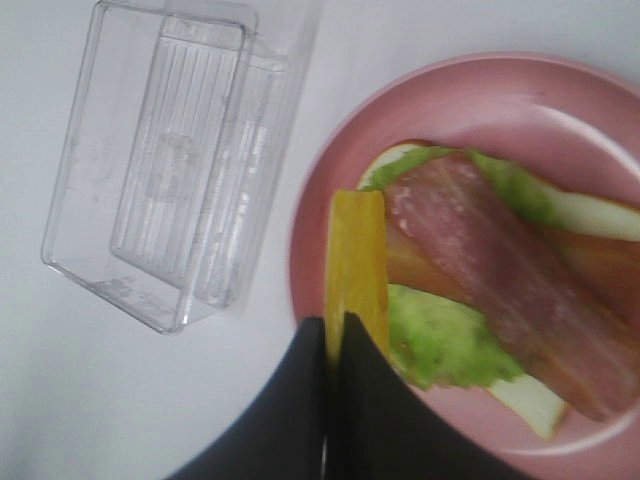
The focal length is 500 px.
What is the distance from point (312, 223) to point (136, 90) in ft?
0.658

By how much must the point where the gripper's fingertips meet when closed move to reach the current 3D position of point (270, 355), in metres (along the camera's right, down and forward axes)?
(-0.032, 0.053, 0.197)

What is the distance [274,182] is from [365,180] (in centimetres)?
7.7

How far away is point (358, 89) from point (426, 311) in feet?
0.446

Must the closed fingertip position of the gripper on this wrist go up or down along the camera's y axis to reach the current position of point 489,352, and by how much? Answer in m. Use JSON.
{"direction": "down", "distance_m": 0.028}

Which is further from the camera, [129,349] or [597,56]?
[129,349]

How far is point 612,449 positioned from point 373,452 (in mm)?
206

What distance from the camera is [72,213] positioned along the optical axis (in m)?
0.375

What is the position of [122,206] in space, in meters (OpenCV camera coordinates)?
(-0.152, -0.012, 0.387)

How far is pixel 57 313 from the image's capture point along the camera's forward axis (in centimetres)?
42.5

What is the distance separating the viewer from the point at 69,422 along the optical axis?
0.414 metres

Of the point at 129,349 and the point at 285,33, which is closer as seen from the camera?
the point at 285,33

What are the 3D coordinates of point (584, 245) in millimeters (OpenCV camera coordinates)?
(109, 10, 208)

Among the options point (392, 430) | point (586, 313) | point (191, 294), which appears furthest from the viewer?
point (191, 294)

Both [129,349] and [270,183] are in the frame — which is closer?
[270,183]

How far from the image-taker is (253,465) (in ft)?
0.208

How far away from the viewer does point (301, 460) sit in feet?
0.212

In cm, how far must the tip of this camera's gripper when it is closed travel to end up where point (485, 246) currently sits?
13.1

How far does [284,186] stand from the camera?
0.318 meters

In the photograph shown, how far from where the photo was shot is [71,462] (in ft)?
1.357

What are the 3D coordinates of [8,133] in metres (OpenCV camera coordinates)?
(-0.291, -0.083, 0.471)

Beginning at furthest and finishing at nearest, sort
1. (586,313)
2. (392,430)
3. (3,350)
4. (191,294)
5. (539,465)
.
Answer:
(3,350) → (191,294) → (539,465) → (586,313) → (392,430)

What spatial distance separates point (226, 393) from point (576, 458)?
0.207 meters

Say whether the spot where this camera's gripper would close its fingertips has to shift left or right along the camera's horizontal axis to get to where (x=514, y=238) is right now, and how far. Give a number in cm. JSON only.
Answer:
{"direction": "right", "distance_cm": 8.4}

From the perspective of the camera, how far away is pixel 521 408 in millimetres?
224

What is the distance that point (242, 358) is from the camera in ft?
1.075

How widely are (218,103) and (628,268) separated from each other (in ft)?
0.856
